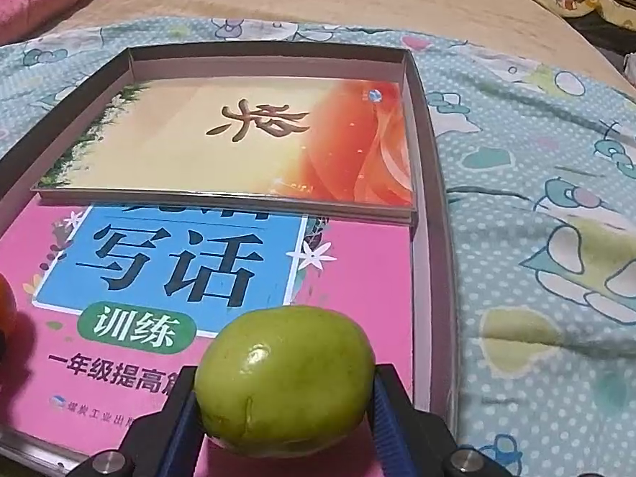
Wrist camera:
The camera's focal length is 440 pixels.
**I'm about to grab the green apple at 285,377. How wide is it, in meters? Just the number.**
0.043

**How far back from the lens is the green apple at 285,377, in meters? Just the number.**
0.098

